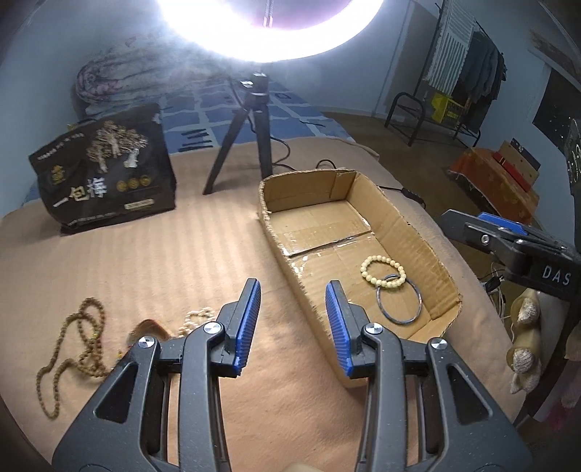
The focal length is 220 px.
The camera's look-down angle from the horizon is 49 deg.
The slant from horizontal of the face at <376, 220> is 81 deg.
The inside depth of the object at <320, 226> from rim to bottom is 0.06 m.
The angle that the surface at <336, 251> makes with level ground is 5 deg.
